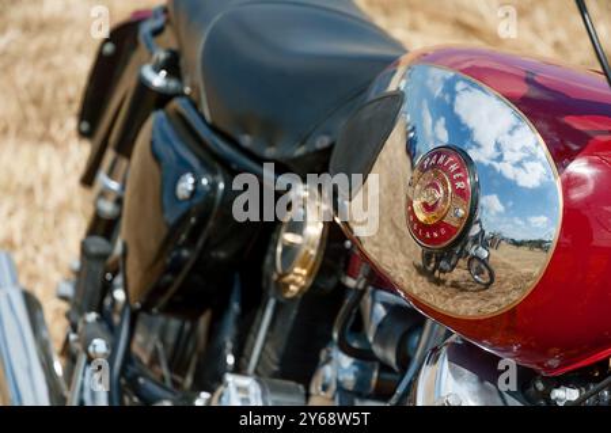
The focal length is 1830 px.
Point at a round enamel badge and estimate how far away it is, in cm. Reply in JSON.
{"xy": [441, 197], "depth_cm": 126.4}
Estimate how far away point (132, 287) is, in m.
1.737
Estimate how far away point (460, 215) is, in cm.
125.4
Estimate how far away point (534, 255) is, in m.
1.235
